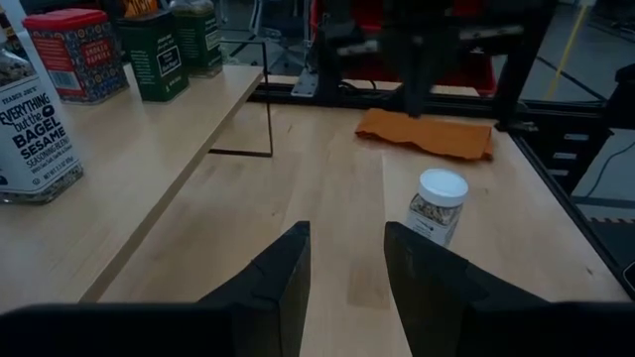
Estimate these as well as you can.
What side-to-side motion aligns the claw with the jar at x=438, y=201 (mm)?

Around 98 millimeters right.

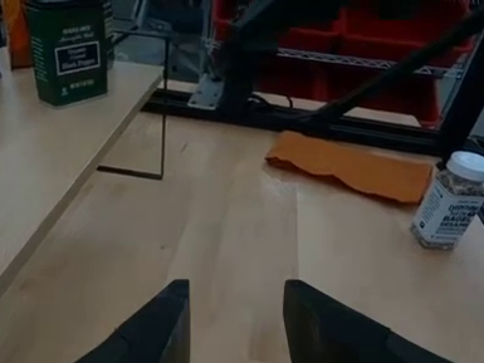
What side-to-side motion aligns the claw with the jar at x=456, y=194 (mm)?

Around 266 millimeters right.

